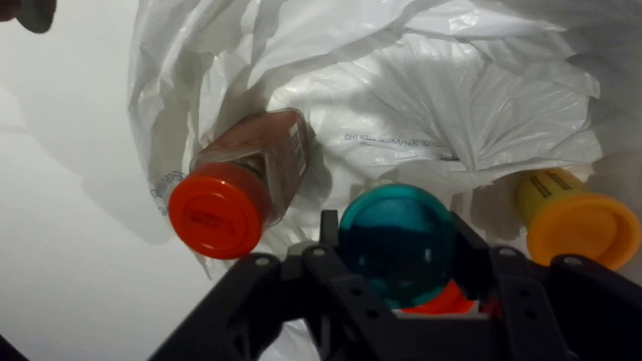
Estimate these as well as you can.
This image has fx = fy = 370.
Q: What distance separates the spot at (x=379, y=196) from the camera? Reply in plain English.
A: The depth is 15.4 cm.
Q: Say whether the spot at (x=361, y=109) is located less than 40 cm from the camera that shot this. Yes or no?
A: Yes.
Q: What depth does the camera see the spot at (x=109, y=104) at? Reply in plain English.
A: Estimated at 27.4 cm.
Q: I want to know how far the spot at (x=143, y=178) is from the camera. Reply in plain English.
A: Depth: 30.0 cm.
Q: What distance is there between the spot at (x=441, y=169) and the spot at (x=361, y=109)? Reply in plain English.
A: approx 6.3 cm
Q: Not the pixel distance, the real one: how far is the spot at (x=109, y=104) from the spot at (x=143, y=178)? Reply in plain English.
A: Roughly 6.2 cm in a straight line.
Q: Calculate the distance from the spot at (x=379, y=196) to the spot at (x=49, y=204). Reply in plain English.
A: Just about 32.7 cm.
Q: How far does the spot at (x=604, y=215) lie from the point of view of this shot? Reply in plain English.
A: 18.5 cm, roughly.
